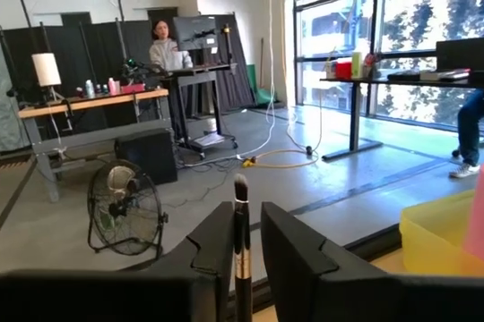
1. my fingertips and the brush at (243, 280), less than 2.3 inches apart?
yes
